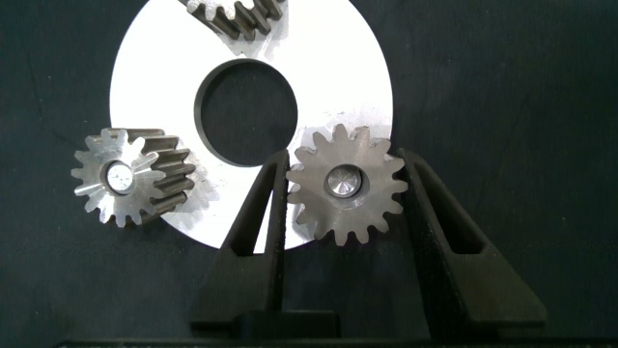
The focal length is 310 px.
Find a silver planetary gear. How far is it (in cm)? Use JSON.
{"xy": [346, 182], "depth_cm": 11.2}
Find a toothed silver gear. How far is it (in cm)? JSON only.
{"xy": [233, 17], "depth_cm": 12.1}
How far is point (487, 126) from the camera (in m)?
0.15
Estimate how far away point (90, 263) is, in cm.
17.9
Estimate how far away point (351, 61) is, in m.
0.14
